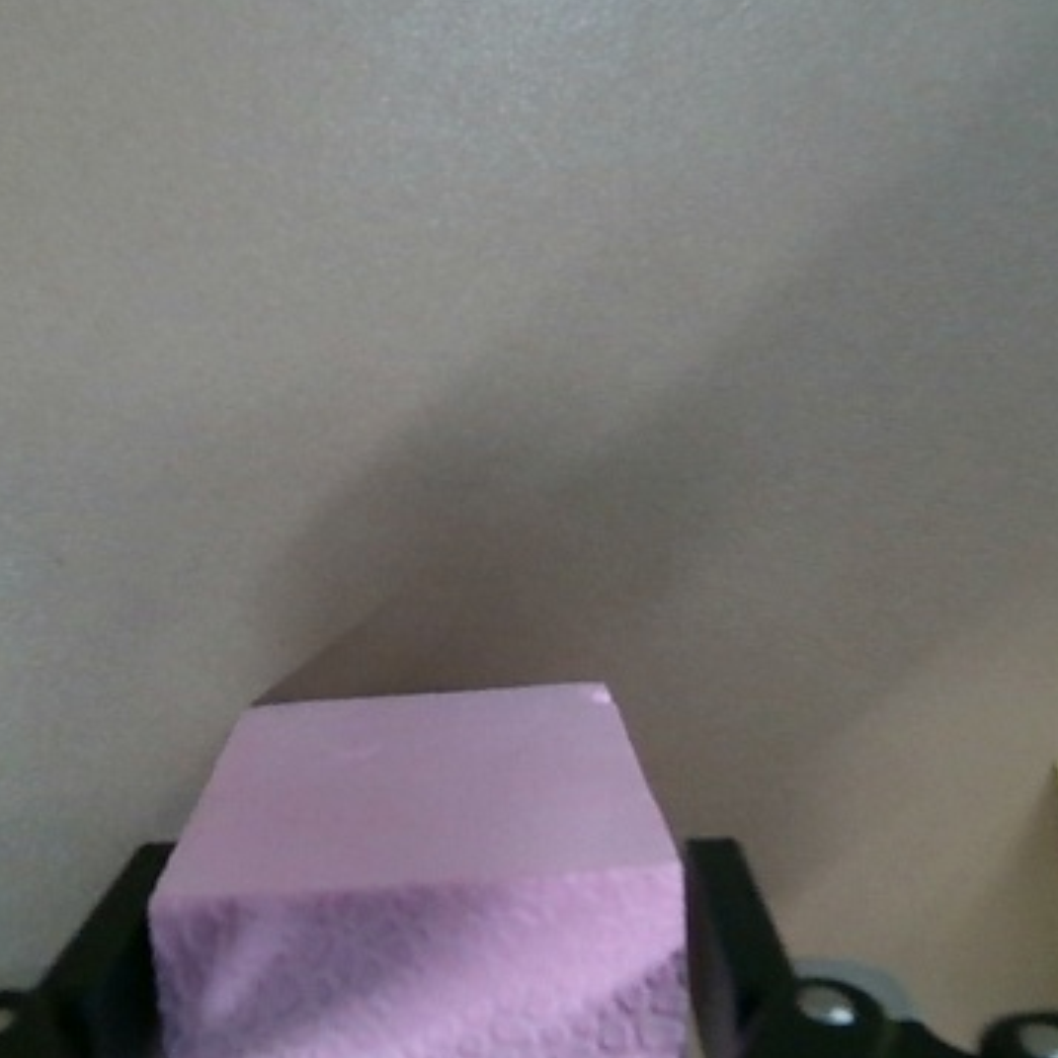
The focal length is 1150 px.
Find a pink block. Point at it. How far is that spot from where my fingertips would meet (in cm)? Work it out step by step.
Where the fingertips would meet: pixel (441, 878), depth ≈ 16.4 cm
Pink block: pixel (413, 917), depth ≈ 12.1 cm
Ahead = object depth − fingertip depth = 12.1 − 16.4 = -4.3 cm
Right of the fingertips ≈ 0.0 cm
Down from the fingertips ≈ -1.1 cm
Total distance = √(ahead² + right² + down²) = √((-4.3)² + 0.0² + (-1.1)²) = 4.4 cm
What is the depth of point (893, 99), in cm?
18.0
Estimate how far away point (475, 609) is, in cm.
18.6
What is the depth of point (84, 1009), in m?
0.116
